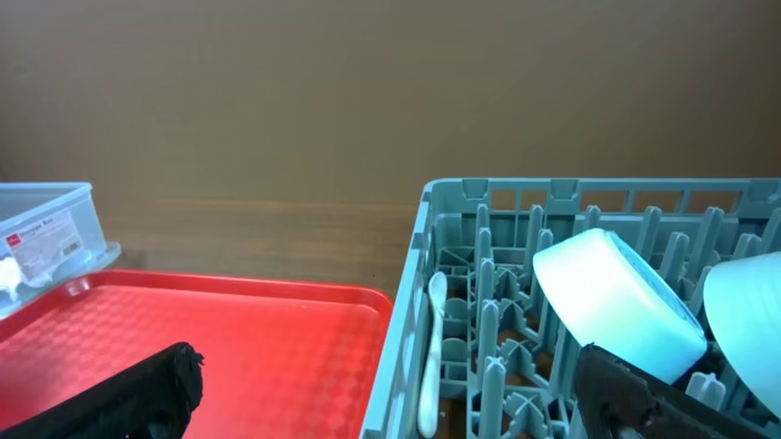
tool tip to the red tray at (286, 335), distance please about 31.7 centimeters
Determine the axial distance between the fingertips and the white spoon at (437, 284). about 24.1 centimeters
Quick one: is the white spoon at (437, 284) leftward of the tool tip? Return a boolean. false
